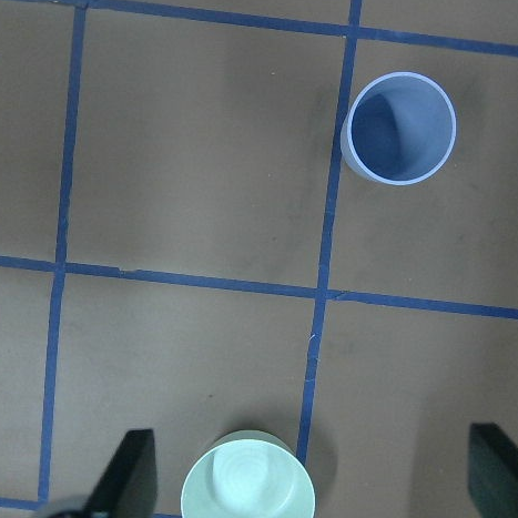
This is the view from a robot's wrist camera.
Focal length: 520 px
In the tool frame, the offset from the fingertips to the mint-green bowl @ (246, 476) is 36 millimetres to the left, 198 millimetres down and 323 millimetres forward.
